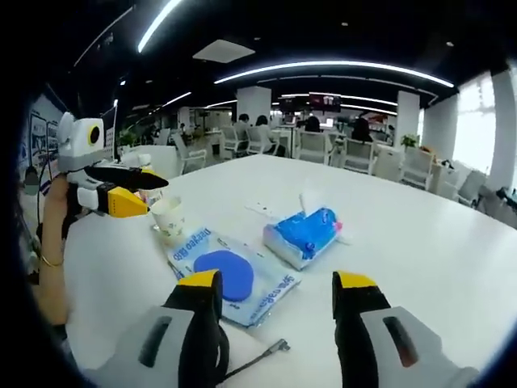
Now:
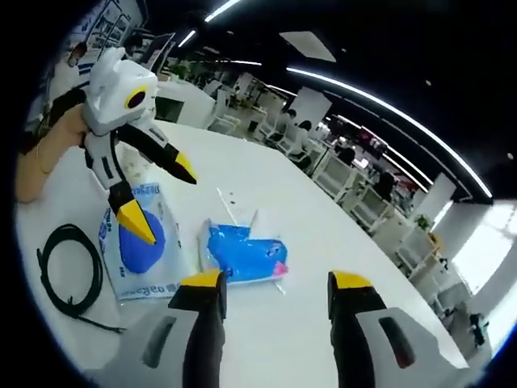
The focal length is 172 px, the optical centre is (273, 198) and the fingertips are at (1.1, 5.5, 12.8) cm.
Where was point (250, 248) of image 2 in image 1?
[312, 222]
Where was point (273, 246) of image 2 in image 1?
[323, 213]
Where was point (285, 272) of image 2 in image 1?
[341, 228]
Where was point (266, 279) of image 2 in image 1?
[332, 240]
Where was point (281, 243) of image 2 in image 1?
[326, 208]
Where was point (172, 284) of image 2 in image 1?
[282, 283]
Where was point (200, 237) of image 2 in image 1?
[266, 242]
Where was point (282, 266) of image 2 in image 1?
[337, 224]
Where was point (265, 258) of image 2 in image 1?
[323, 225]
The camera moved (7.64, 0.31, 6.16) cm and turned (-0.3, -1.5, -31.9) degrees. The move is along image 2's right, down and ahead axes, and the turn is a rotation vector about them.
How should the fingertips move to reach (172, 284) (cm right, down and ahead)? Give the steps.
Same point in image 1: (282, 283)
Lens distortion: too large to triangulate
Depth ≈ 17.2 cm
Right of the camera ≈ -12.9 cm
Down from the camera ≈ 11.1 cm
From the fingertips = (right, down, depth) - fingertips = (-12.9, 11.1, 17.2) - (1.1, 5.5, 12.8) = (-14.0, 5.6, 4.4) cm
If I closed now, would that point be between the fingertips? no
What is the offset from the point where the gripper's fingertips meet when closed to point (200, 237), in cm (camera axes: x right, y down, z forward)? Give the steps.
Same point in image 1: (266, 242)
Lens distortion: too large to triangulate
Depth ≈ 26.3 cm
Right of the camera ≈ -12.1 cm
Down from the camera ≈ 6.4 cm
From the fingertips = (right, down, depth) - fingertips = (-12.1, 6.4, 26.3) - (1.1, 5.5, 12.8) = (-13.2, 0.9, 13.5) cm
If I closed now, would that point be between the fingertips? no
